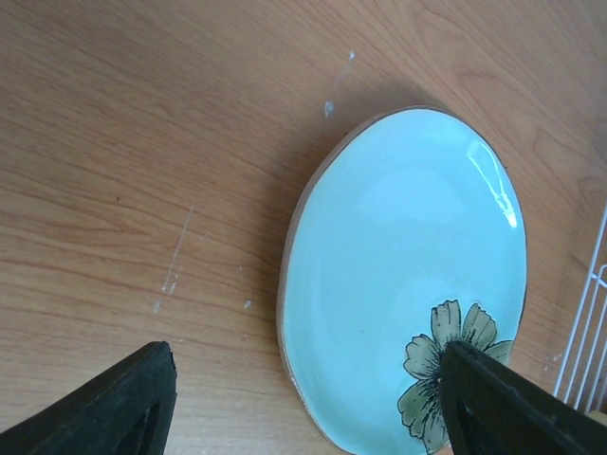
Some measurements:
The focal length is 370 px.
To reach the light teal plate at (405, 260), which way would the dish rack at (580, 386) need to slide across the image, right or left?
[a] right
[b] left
[b] left
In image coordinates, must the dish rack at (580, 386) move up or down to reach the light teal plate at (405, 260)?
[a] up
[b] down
[a] up
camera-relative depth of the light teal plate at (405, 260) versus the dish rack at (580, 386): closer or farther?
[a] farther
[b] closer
[b] closer
